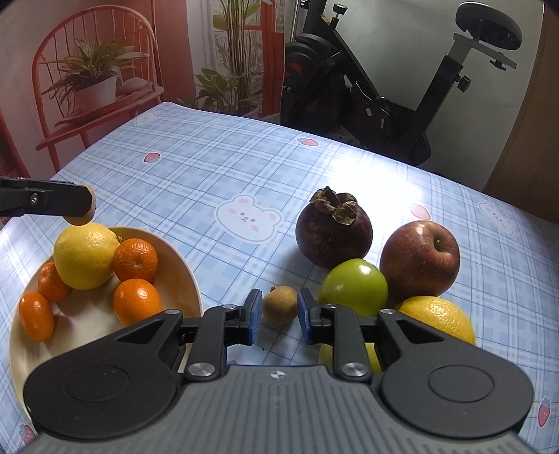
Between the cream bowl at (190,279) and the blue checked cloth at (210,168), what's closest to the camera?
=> The cream bowl.
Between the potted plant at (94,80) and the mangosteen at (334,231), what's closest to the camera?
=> The mangosteen.
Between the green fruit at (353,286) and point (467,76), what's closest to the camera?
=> The green fruit at (353,286).
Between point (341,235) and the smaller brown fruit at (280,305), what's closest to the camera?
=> The smaller brown fruit at (280,305).
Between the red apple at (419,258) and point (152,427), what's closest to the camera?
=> Point (152,427).
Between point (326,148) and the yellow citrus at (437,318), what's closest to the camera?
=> The yellow citrus at (437,318).
